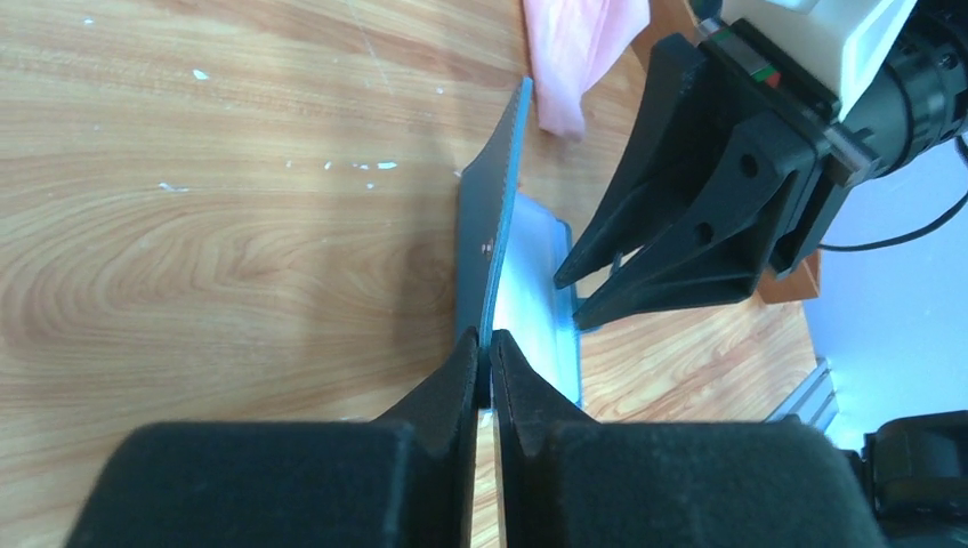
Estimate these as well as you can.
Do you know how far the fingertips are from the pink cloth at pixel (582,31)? 0.255 metres
